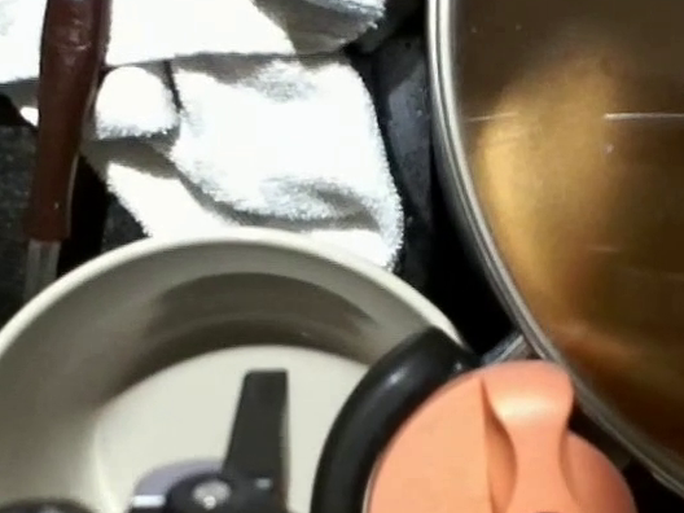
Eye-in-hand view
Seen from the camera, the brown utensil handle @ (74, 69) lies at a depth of 0.279 m.
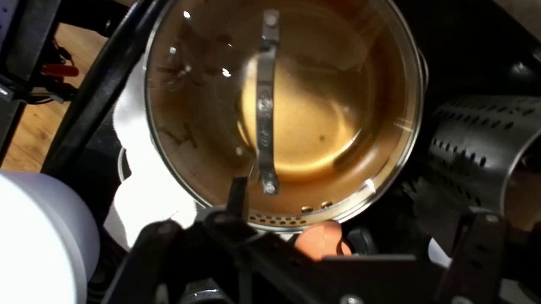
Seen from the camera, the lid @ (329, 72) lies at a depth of 0.354 m.
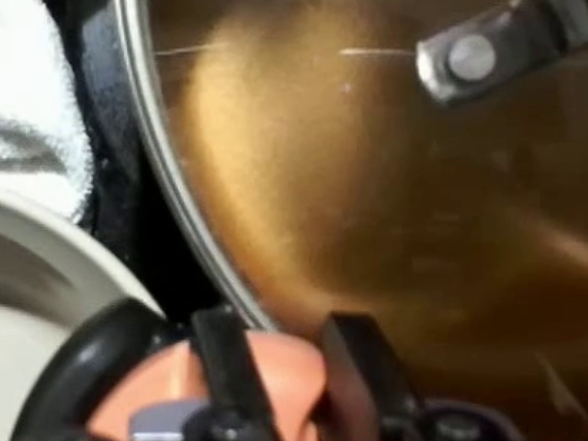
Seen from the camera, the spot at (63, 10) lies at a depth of 0.285 m.
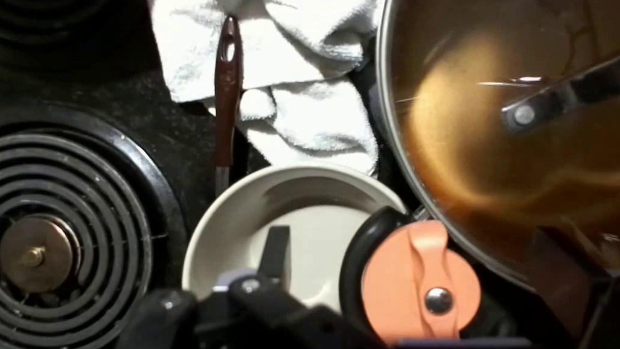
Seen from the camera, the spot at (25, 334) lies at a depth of 0.353 m.
